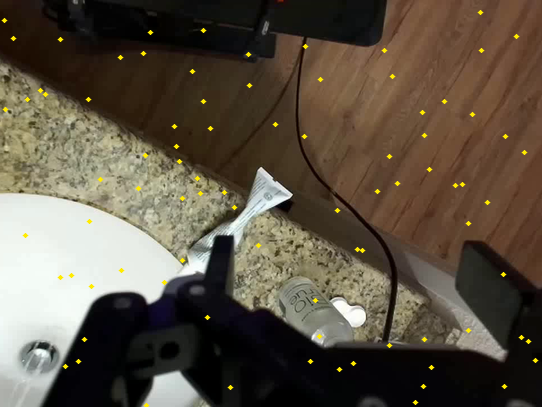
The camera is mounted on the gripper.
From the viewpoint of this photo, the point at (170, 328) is 11 centimetres away.
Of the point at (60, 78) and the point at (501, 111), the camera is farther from the point at (501, 111).
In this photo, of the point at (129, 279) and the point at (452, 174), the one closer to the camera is the point at (129, 279).
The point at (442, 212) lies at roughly 169 centimetres from the camera.
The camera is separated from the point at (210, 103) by 148 centimetres.
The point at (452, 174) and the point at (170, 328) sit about 174 centimetres from each other.
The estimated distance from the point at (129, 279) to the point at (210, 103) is 99 centimetres.
